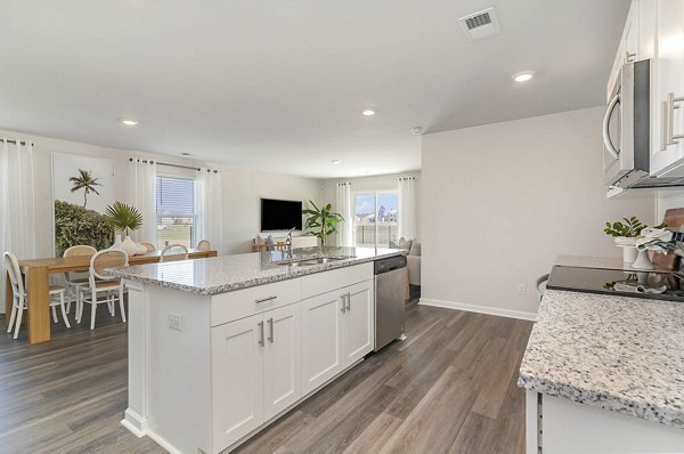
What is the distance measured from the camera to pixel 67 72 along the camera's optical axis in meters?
2.60

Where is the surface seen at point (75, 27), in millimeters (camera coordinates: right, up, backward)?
(-1645, 1229, -2025)

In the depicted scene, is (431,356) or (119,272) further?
(431,356)

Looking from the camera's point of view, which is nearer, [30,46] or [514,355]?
[30,46]

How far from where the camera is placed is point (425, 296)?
14.8 ft

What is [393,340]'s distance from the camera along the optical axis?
317cm

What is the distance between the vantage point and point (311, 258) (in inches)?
104

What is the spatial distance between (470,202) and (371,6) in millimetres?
2924

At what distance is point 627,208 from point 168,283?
4135 millimetres

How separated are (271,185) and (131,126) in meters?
4.02

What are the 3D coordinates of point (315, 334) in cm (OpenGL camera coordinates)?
(-18, -71, -217)

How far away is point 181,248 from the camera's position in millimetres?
4652

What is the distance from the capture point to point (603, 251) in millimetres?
3457

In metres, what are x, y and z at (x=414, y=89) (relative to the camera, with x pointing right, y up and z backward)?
(0.66, 1.25, -2.99)

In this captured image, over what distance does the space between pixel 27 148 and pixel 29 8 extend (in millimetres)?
3567

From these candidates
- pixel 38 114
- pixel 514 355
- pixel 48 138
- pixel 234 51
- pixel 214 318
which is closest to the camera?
pixel 214 318

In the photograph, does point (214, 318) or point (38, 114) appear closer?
point (214, 318)

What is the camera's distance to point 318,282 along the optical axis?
2.20 meters

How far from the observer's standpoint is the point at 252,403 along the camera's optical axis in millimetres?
1736

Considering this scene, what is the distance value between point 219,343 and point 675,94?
5.87ft

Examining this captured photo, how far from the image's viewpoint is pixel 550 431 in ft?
2.10

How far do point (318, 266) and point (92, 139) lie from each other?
4450 millimetres

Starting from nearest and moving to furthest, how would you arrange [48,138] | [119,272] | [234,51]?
[119,272] → [234,51] → [48,138]
